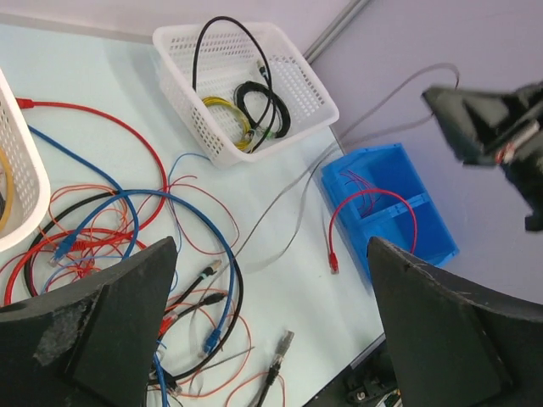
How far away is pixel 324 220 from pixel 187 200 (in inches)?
12.25

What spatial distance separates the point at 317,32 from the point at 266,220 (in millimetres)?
588

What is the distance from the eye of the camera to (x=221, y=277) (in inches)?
20.71

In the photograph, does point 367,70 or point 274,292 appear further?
point 367,70

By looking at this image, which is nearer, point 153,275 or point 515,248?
point 153,275

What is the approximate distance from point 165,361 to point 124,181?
26.2cm

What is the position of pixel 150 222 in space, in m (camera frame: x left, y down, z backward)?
(0.185, 0.025, -0.494)

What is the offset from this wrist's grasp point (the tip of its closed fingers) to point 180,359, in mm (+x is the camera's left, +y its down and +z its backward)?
(125, 188, -293)

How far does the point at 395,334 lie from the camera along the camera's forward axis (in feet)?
0.379

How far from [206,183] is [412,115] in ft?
1.790

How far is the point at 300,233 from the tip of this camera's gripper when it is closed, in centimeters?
52.1

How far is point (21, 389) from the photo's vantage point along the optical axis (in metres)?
0.062

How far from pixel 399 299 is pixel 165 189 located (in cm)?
46.7

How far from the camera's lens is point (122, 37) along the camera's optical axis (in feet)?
2.001

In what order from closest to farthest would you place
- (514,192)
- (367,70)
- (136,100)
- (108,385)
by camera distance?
1. (108,385)
2. (136,100)
3. (514,192)
4. (367,70)

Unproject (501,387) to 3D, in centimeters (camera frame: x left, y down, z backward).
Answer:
(-4.4, 3.5, -6.4)

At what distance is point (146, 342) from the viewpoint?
114mm

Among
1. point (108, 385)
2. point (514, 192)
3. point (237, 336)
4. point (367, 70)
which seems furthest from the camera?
point (367, 70)

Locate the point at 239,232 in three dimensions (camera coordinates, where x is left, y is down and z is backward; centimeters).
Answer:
(6.1, 4.7, -58.0)

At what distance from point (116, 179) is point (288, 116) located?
1.379 ft

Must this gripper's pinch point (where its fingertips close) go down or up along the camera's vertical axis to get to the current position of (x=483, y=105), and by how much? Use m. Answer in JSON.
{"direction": "up", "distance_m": 0.116}

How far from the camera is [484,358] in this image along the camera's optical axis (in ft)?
0.217

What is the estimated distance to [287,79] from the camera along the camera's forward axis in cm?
76.1

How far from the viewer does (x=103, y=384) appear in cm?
8.6

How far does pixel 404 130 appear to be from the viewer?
834mm

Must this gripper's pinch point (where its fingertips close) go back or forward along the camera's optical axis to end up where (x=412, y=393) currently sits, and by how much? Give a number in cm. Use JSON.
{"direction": "back", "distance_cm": 4.8}

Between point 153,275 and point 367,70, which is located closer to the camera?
point 153,275
